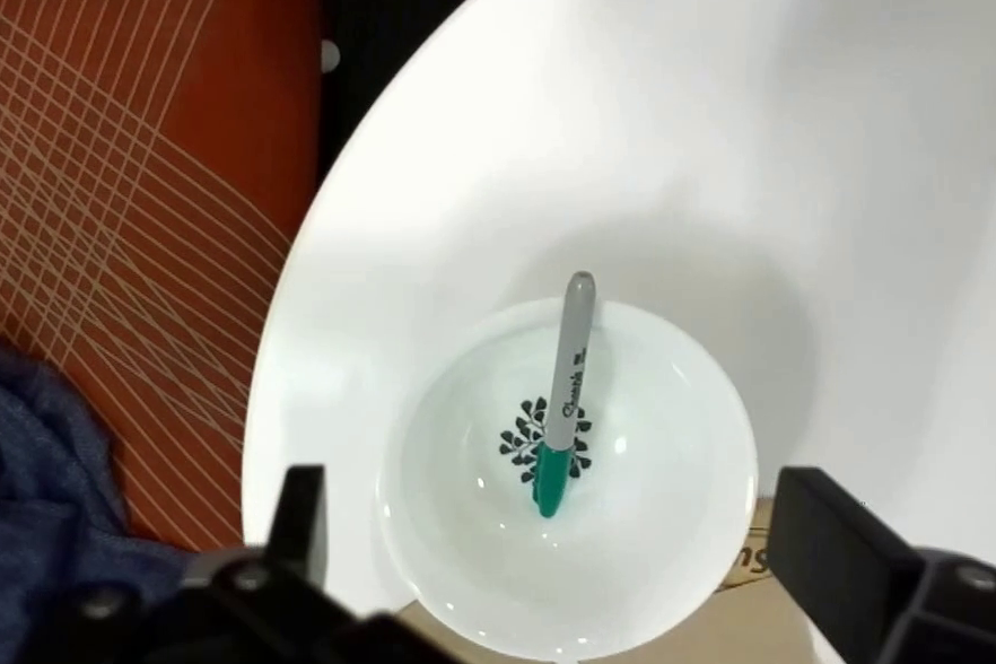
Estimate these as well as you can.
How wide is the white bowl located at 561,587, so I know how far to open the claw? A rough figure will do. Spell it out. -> Fourteen centimetres.
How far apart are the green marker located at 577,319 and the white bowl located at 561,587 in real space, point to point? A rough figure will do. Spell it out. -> Thirteen centimetres.
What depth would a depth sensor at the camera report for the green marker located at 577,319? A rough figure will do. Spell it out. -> Thirty centimetres.
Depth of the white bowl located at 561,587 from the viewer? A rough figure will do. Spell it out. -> Thirty-six centimetres.
